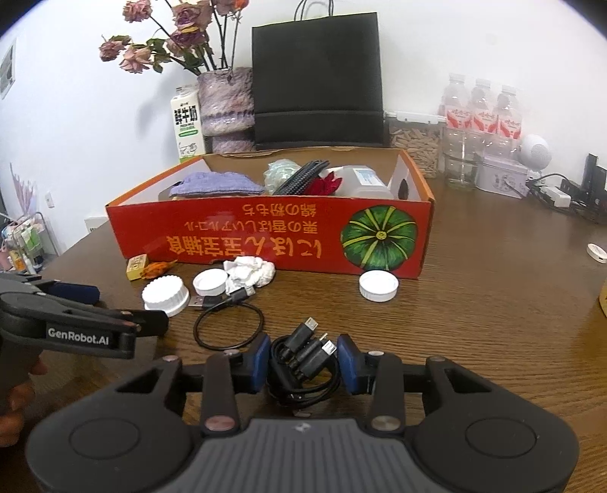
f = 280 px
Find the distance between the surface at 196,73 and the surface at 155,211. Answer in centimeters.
45.5
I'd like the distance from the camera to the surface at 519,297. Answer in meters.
0.198
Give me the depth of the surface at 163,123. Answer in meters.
0.676
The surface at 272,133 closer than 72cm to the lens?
Yes
